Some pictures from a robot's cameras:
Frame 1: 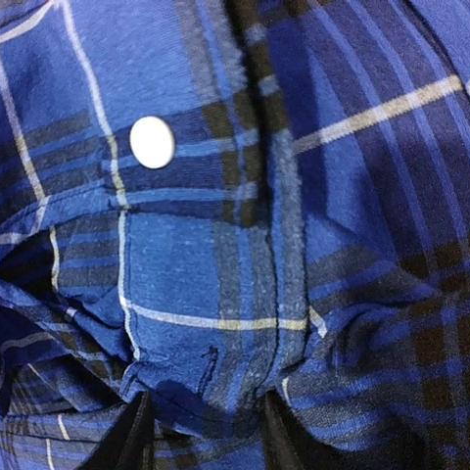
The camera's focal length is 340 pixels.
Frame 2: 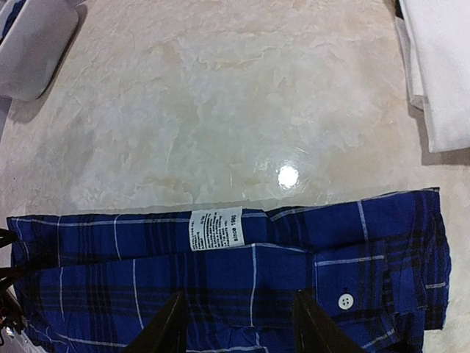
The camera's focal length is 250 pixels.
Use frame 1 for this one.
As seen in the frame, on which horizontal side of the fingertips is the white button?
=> Left.
